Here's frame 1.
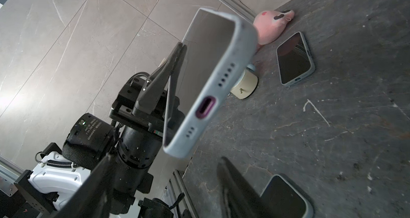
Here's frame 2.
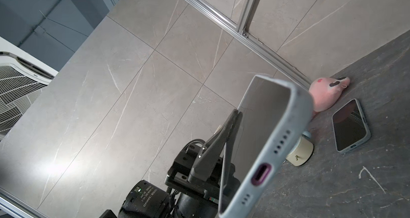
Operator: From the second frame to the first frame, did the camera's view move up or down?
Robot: Down
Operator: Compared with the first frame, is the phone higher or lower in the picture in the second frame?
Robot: Lower
